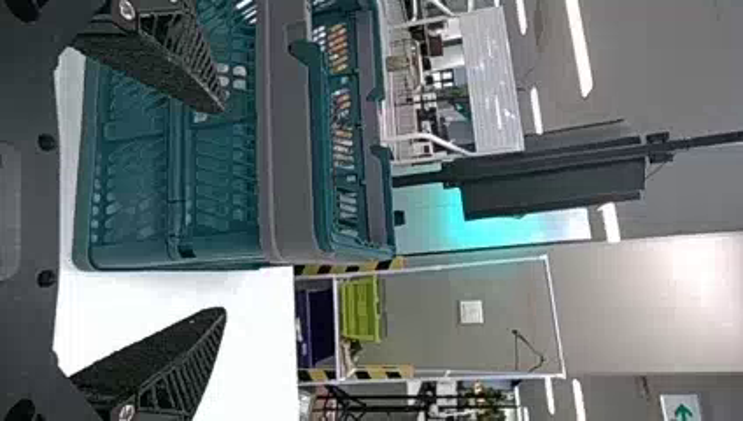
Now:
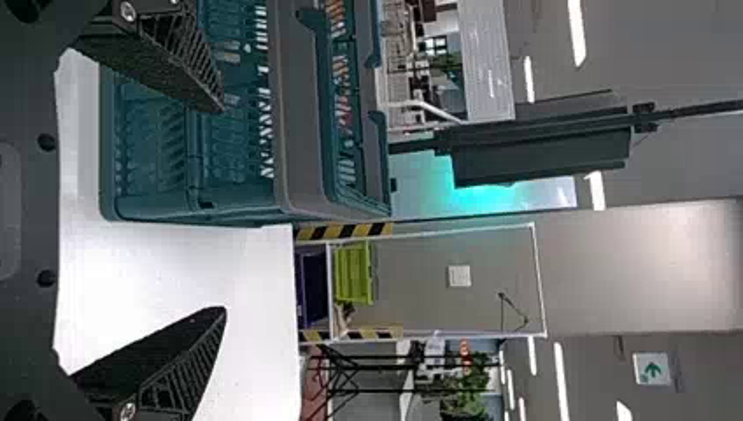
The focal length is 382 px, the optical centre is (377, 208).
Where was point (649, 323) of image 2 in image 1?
[676, 363]
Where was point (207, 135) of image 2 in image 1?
[192, 175]
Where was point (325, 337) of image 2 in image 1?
[331, 377]
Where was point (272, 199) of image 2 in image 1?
[257, 248]
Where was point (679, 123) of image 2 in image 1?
[692, 153]
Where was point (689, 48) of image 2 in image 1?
[697, 78]
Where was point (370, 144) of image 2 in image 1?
[373, 180]
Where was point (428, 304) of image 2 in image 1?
[438, 341]
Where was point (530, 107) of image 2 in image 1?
[539, 138]
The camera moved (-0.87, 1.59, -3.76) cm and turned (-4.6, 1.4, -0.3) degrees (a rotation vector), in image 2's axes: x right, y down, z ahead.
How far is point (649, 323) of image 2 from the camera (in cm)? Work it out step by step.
Same point in image 1: (676, 363)
Lens distortion: small
Corrected for the turn = (676, 363) rotated by (4.6, -1.4, 0.3) degrees = (652, 327)
Shift in y = 327 − 323 = 4 px, too small to triangulate
Depth by eye ≈ 205.4 cm
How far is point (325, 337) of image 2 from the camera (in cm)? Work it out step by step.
Same point in image 1: (331, 377)
Lens distortion: small
Corrected for the turn = (331, 377) rotated by (4.6, -1.4, 0.3) degrees = (322, 342)
Shift in y = 342 − 337 = 5 px, too small to triangulate
Depth by eye ≈ 219.8 cm
